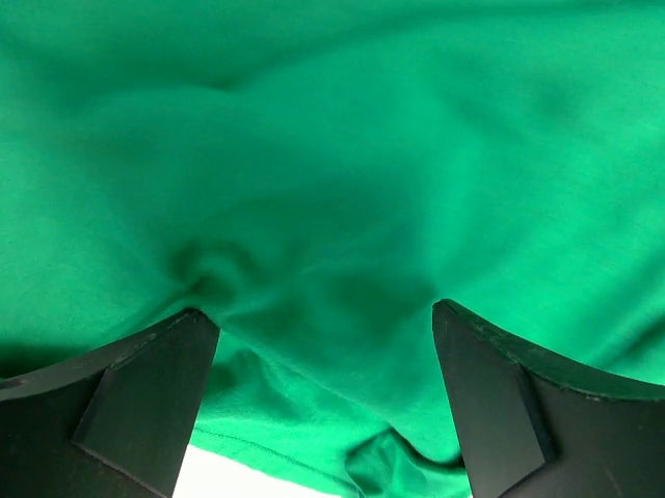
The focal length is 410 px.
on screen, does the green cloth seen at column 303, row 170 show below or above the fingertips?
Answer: above
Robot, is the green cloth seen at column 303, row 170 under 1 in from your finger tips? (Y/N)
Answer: N
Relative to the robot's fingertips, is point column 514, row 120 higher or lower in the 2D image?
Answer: higher
